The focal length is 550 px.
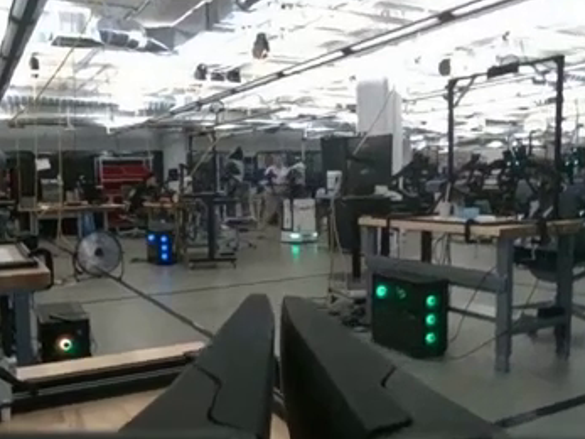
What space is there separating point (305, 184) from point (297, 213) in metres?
0.301

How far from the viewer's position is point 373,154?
4.141m

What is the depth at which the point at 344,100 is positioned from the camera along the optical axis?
556.6cm

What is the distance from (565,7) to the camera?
16.386 ft

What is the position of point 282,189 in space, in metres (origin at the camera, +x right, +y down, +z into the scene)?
(-0.119, -0.299, 5.587)

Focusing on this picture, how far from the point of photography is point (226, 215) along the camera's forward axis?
219.79 inches

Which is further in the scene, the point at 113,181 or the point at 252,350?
the point at 113,181

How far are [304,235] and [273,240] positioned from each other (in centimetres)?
32.2

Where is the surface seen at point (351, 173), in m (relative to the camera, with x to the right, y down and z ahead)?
(0.417, -0.338, 4.089)

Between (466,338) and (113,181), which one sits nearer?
(466,338)

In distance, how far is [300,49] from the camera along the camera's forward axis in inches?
214.93

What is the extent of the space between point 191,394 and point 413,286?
3.422 m

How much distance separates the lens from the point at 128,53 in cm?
522.3

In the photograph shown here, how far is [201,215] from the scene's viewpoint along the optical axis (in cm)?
556.0

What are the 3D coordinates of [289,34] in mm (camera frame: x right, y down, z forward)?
(-49, -1815, 5435)

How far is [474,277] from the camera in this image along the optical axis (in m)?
3.307

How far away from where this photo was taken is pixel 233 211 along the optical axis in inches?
220.03

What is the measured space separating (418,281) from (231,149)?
2.843 metres

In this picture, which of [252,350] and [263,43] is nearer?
[252,350]

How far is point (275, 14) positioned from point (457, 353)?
139.52 inches

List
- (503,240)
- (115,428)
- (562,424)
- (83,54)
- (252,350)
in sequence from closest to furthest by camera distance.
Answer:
(252,350) < (115,428) < (562,424) < (503,240) < (83,54)

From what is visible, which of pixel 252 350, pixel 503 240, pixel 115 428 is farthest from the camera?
pixel 503 240

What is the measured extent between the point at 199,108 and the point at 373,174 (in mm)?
2243
